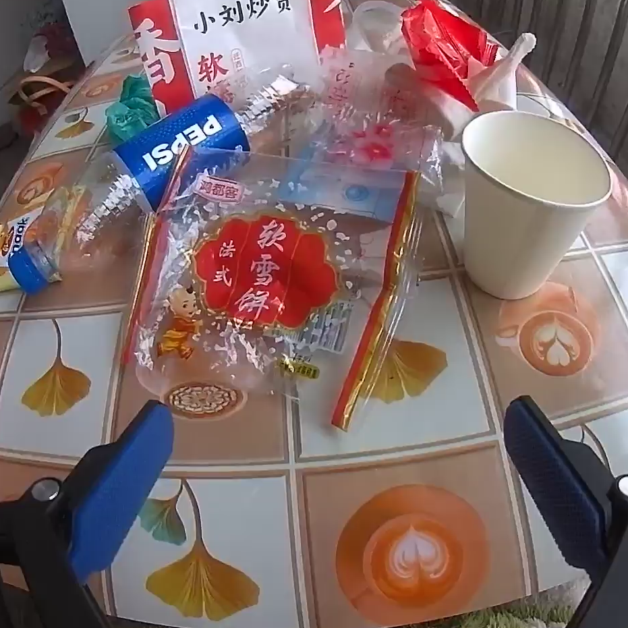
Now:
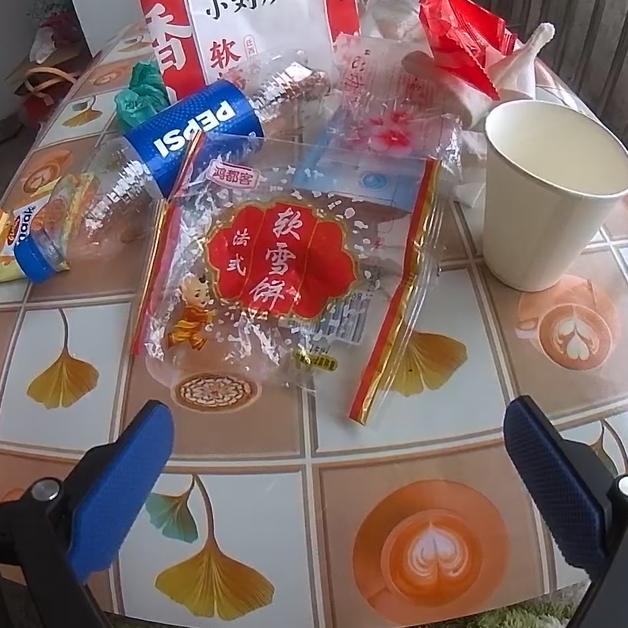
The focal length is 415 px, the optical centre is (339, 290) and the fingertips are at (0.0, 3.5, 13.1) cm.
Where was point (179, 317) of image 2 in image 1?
[167, 327]
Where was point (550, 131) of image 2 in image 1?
[525, 143]
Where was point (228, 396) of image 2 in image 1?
[215, 403]
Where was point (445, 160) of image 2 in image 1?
[425, 171]
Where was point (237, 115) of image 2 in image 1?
[224, 128]
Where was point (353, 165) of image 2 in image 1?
[336, 178]
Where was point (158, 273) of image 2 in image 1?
[147, 285]
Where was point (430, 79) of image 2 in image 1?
[412, 91]
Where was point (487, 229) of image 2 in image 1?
[468, 239]
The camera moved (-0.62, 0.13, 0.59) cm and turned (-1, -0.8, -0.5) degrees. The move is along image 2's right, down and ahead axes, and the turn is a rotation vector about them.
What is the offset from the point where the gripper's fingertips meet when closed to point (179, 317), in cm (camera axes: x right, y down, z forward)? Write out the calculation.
In image 1: (167, 327)
Lens distortion: small
Without the rotation = (167, 327) rotated by (1, 0.8, 0.5) degrees = (174, 318)
Shift in x = 174 − 179 = -5 px, too small to triangulate
Depth ≈ 20.4 cm
Right of the camera ≈ -8.3 cm
Down from the camera ≈ 1.4 cm
Offset = (right, down, depth) − fingertips = (-8.3, 1.4, 20.4) − (0.0, 3.5, 13.1) = (-8.3, -2.1, 7.3) cm
Between the fingers? no
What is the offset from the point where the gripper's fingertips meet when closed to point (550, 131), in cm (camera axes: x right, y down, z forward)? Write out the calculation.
In image 1: (525, 143)
Lens distortion: too large to triangulate
Depth ≈ 18.1 cm
Right of the camera ≈ 10.8 cm
Down from the camera ≈ -8.1 cm
Offset = (right, down, depth) − fingertips = (10.8, -8.1, 18.1) − (0.0, 3.5, 13.1) = (10.8, -11.6, 5.0) cm
Between the fingers? no
